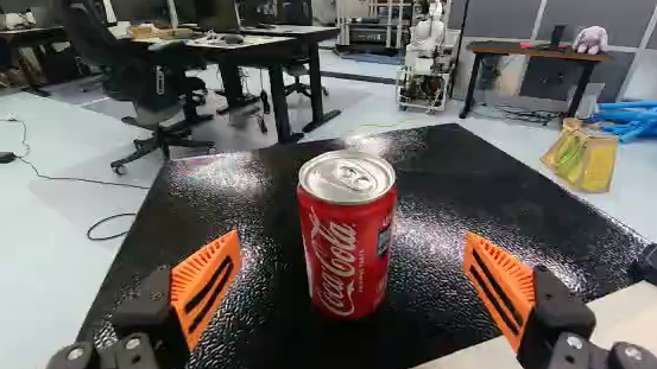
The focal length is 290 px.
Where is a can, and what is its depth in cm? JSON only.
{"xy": [346, 186], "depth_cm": 15.5}
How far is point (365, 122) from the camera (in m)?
2.63
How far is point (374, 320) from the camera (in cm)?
20.1
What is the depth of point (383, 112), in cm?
287.7
